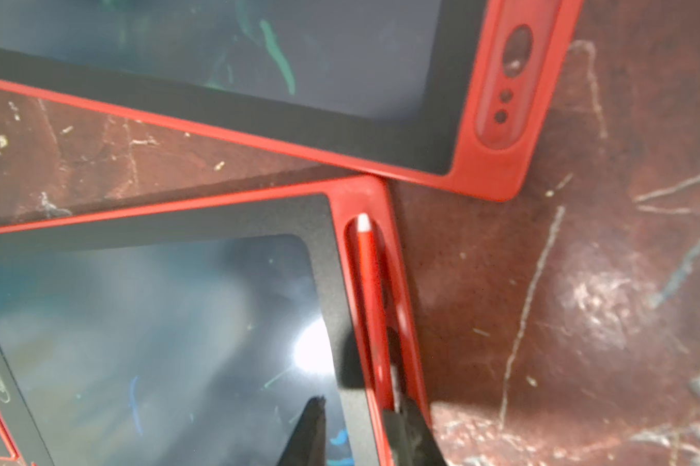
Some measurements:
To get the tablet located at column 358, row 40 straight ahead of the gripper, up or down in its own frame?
Up.
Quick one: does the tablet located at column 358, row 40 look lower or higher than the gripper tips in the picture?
Higher.
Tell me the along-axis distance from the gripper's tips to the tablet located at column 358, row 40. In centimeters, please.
2.3 centimeters.
